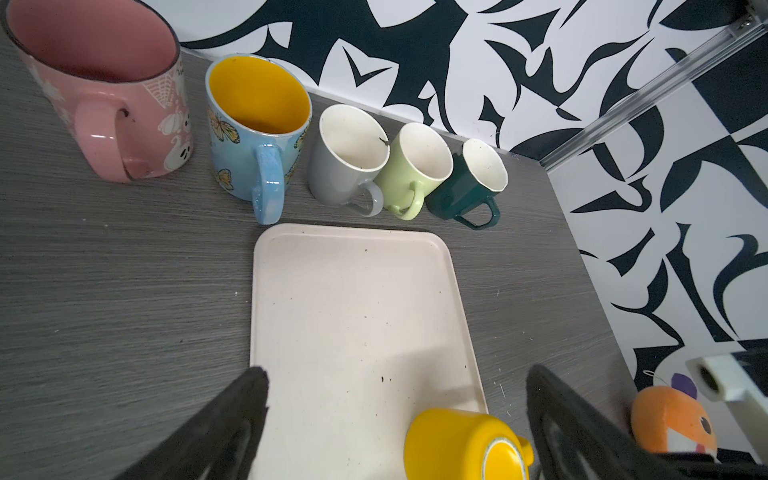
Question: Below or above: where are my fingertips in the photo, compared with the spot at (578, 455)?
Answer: above

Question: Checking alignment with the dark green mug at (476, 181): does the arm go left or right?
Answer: right

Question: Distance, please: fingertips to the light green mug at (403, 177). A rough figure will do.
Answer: 26 cm

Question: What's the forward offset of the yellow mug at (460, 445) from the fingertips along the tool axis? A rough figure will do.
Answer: 7 cm

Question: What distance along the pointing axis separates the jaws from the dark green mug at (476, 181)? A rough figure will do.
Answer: 28 cm

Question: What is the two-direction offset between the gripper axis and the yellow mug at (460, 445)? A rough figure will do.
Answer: right by 6 cm, then down by 17 cm

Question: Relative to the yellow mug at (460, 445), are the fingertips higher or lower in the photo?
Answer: higher

